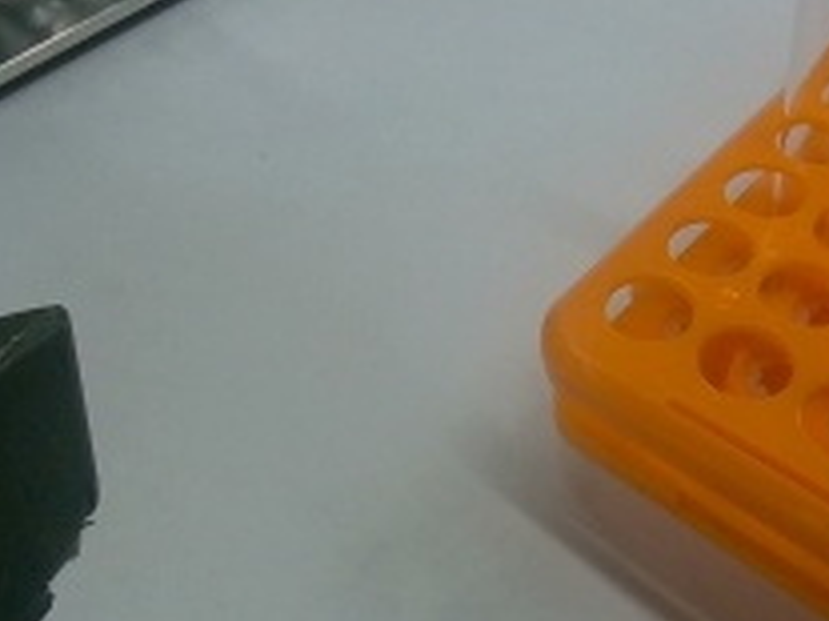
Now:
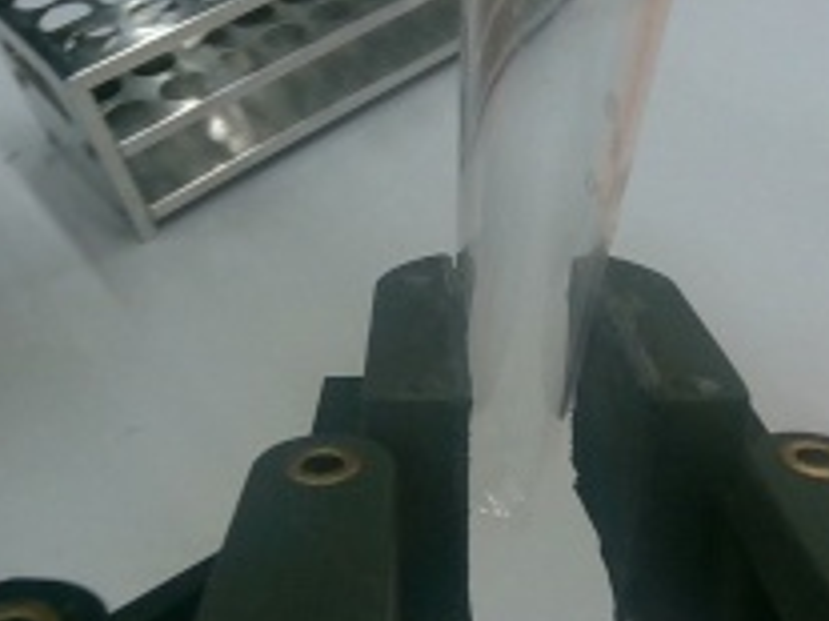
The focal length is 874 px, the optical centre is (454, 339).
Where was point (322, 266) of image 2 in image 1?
[133, 127]
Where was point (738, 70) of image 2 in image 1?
out of view
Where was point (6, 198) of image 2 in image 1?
out of view
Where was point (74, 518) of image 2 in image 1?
out of view
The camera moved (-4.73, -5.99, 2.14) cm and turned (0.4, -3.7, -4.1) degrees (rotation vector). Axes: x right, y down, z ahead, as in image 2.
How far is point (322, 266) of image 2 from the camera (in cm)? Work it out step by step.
Match in image 1: (133, 127)
Lens distortion: small
Corrected for the turn = (133, 127) rotated by (-0.4, 3.7, 4.1) degrees = (211, 118)
Parallax in y = 118 - 266 = -148 px
Pixels from centre = 118 - 339 = -221 px
Depth = (focal length * move down - pixels from centre * move ahead) / parallax = (874 * (-5.99) - (-221) * 2.14) / (-148) = (-5235.26 - (-472.94)) / (-148) = -4762.32 / (-148) = 32.2 cm
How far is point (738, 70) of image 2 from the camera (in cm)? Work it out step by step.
Match in image 1: out of view, so can't triangulate
Depth by eye ~ 36.7 cm
